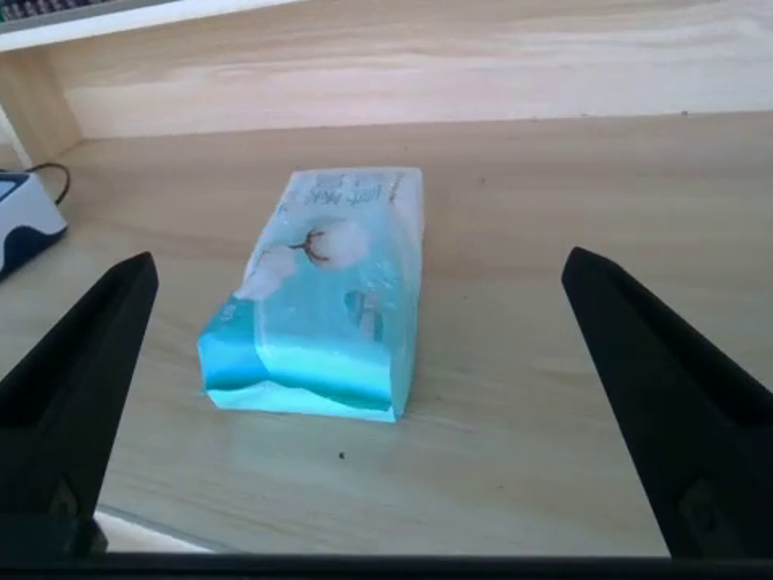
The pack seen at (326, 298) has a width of 10 centimetres.
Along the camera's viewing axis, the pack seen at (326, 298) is 29 centimetres out.
